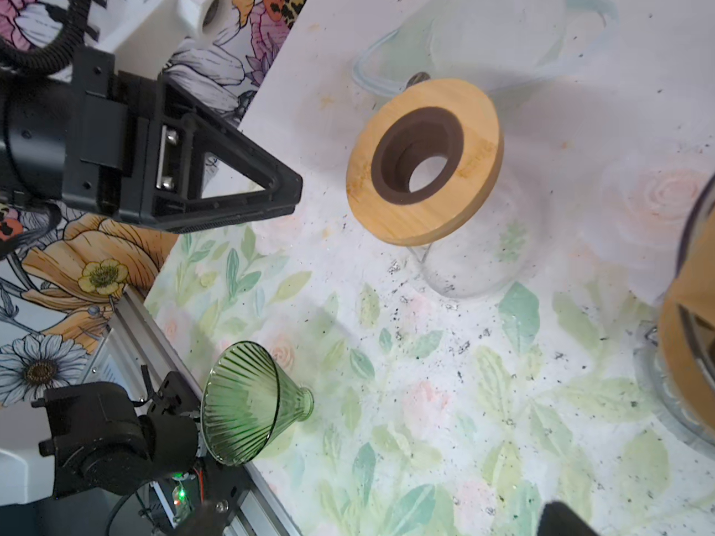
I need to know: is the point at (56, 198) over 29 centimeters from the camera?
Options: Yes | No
No
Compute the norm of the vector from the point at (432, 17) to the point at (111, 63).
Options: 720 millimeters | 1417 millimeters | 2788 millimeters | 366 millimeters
366 millimeters
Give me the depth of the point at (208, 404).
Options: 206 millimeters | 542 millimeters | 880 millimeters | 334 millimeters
334 millimeters
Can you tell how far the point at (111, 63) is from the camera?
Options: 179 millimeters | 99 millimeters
179 millimeters
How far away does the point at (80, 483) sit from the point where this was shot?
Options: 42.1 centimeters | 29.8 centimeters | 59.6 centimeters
29.8 centimeters
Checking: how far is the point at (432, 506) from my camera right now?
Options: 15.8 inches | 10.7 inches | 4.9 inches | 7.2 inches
10.7 inches
